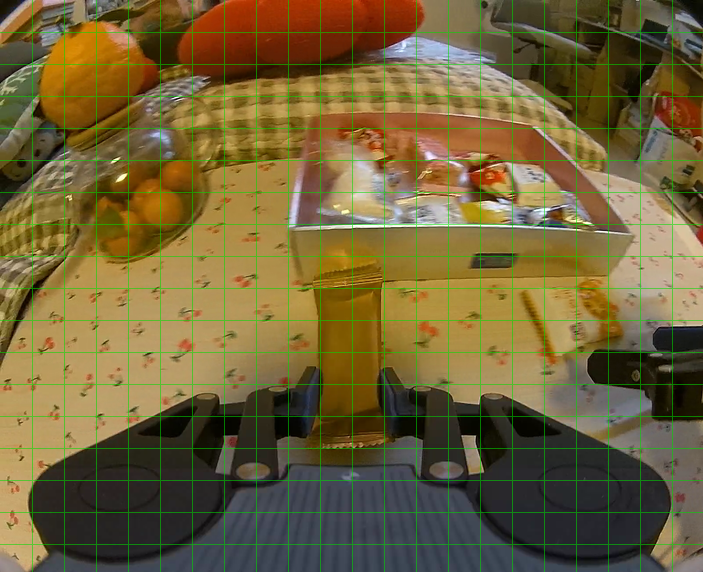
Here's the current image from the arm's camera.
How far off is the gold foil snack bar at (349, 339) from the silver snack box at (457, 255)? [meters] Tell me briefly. About 0.09 meters, straight-line.
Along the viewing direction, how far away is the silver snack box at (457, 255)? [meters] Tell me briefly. About 0.19 meters from the camera.
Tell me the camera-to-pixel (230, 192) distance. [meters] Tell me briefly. The camera is 0.29 meters from pixel (230, 192).
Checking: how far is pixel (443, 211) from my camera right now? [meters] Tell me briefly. Around 0.23 meters.
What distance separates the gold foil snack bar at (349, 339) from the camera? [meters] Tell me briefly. 0.14 meters or so.
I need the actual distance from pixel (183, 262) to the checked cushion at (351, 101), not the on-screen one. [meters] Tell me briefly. My estimate is 0.24 meters.
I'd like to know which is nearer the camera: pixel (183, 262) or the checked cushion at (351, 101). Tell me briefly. Pixel (183, 262) sits closer.
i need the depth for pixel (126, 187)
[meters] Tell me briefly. Pixel (126, 187) sits about 0.23 meters away.
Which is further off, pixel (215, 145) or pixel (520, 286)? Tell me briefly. Pixel (215, 145) is the farther one.
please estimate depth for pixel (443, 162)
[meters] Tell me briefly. Close to 0.26 meters.
